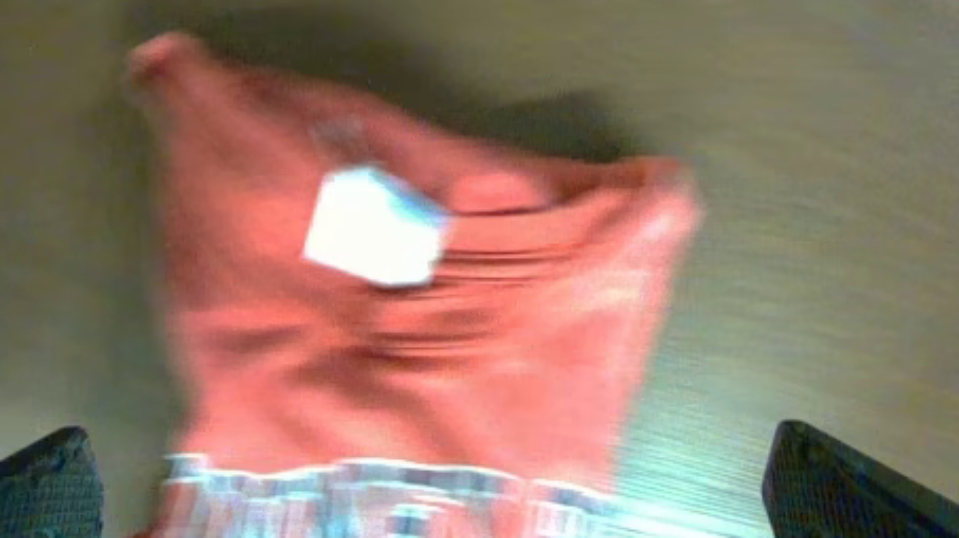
[request] find the forward offset of the T-shirt seen at [396, 441] from the fingertips along the tool axis
[reply] 3.7 in.
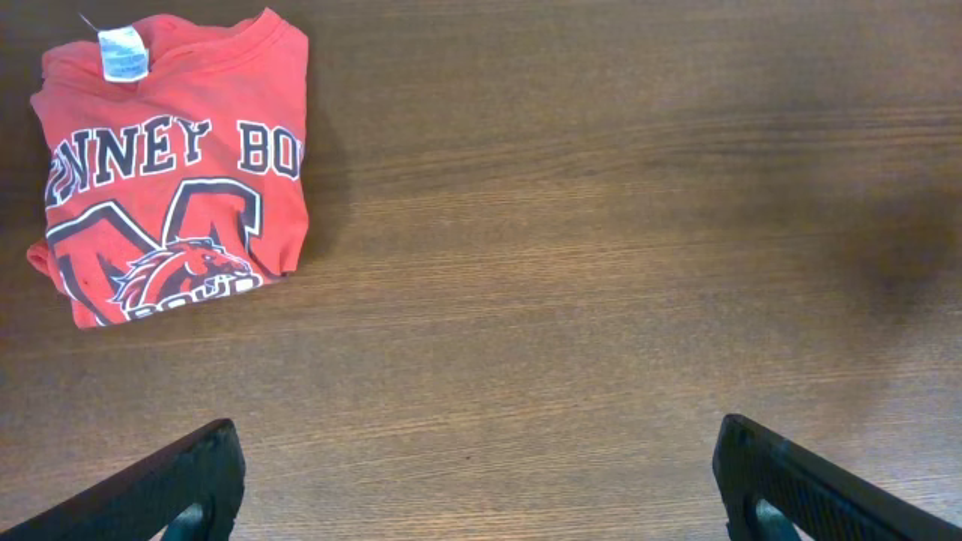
[request] find the forward offset of the T-shirt seen at [175, 196] from the fingertips along the tool axis
[reply] 8.4 in.
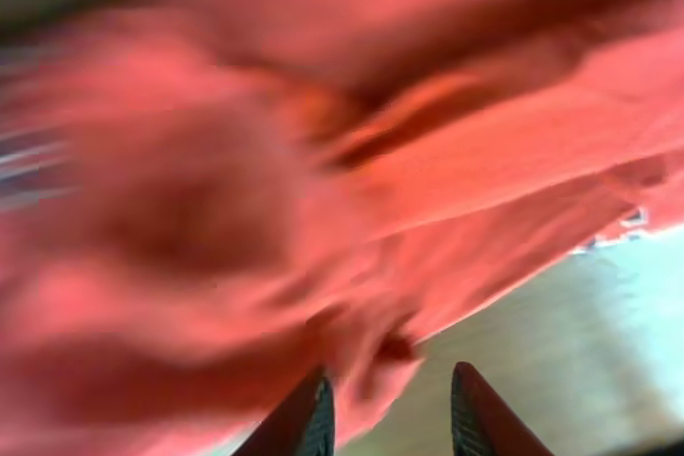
[request] find the forward offset of the red cloth seen at [359, 142] from the fingertips along the tool axis
[reply] 2.0 in.
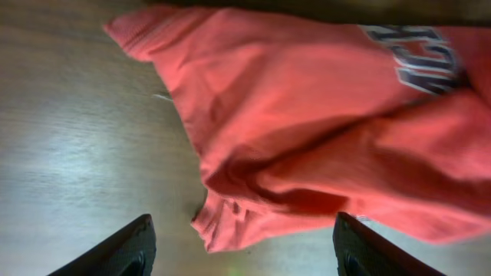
[request] find the forward offset of the red cloth seen at [326, 134] from the fingertips along the tool axis
[reply] 2.9 in.
